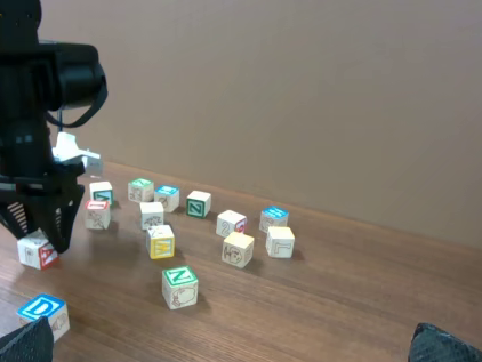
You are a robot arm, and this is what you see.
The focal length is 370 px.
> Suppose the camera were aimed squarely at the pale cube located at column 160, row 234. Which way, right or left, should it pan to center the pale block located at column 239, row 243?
Right
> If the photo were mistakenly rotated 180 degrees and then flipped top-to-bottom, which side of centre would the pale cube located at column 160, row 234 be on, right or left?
Right
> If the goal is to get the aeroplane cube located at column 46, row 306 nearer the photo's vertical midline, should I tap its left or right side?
Left
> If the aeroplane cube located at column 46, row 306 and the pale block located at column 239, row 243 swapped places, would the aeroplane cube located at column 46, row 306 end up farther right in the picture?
Yes
